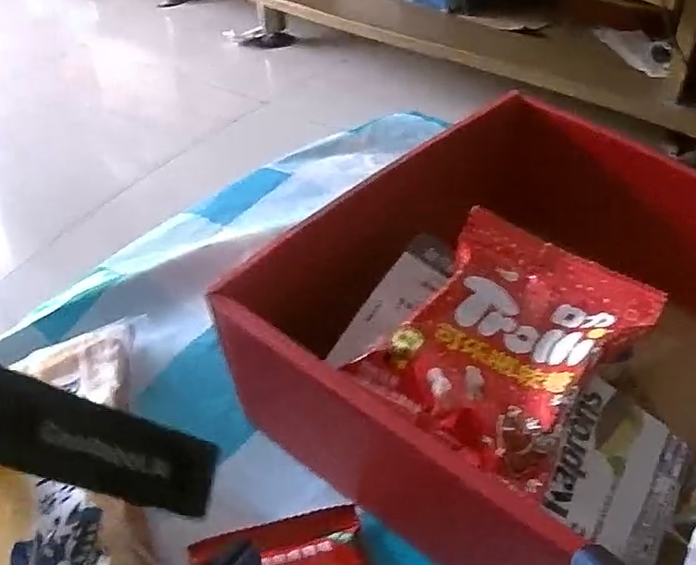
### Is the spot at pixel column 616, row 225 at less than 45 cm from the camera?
Yep.

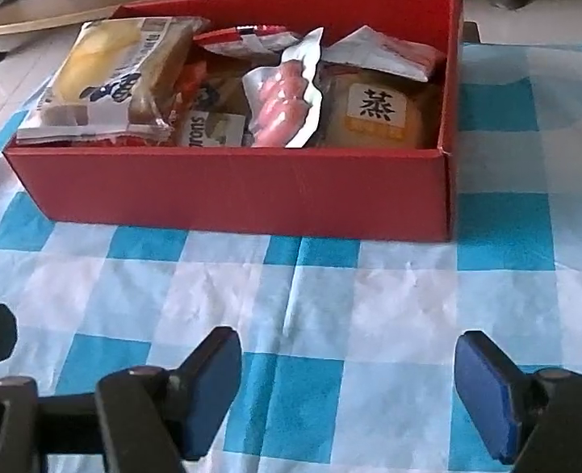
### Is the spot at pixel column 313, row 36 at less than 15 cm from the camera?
Nope.

